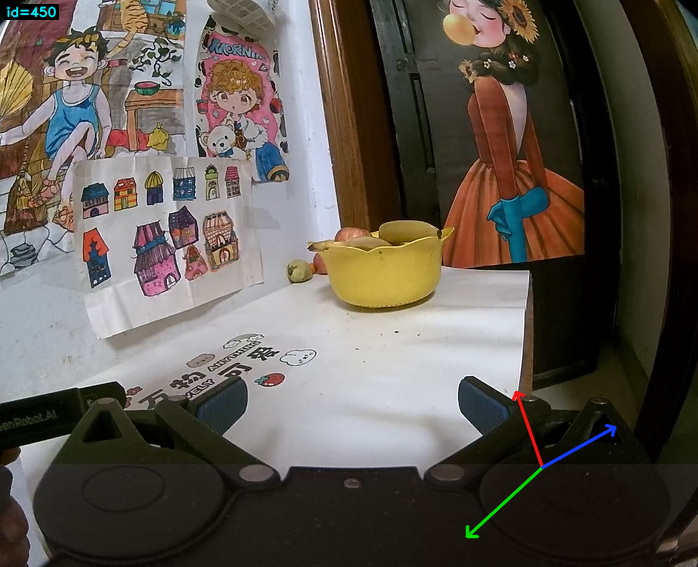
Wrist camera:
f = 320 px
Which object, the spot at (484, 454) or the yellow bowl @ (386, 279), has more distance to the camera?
yellow bowl @ (386, 279)
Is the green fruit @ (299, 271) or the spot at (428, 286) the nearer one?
spot at (428, 286)
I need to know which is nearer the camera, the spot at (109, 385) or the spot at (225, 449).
spot at (225, 449)
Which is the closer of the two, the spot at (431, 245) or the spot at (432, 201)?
spot at (431, 245)
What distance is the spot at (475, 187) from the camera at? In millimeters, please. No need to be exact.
924
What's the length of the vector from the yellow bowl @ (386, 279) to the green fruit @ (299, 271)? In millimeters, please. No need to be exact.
328
